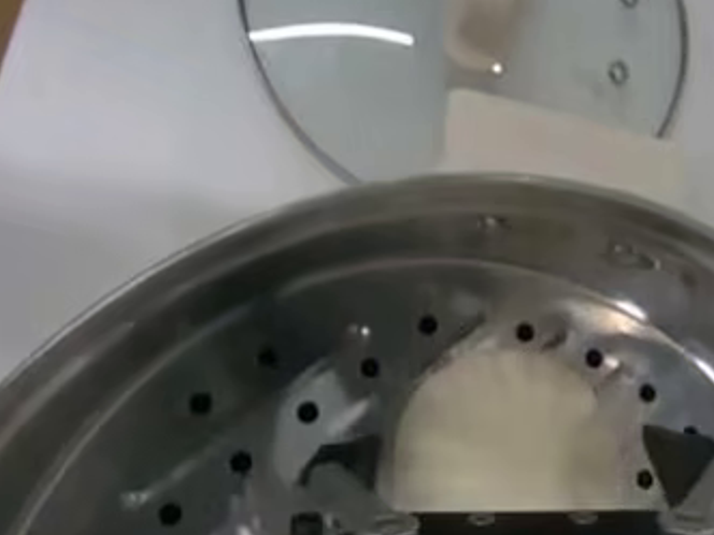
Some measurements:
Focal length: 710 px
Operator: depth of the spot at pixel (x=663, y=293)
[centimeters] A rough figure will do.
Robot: approx. 22 centimetres
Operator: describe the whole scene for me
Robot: A shiny metal pan with round holes in its base fills the lower part of the view, with a rounded cream item in it near the gripper's jaws. Behind it, a clear glass lid with a metal rim lies on a white surface. A flat pale piece is also visible by the lid.
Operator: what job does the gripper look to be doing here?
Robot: Handling food in a metal pan
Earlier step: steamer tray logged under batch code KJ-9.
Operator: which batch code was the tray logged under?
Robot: The tray was logged under batch code KJ-9.
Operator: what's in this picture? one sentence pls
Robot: A gripper is over a perforated metal pan holding a pale rounded item, with a glass lid on the white surface behind.
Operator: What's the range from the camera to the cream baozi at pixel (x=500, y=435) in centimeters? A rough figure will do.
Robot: approx. 23 centimetres
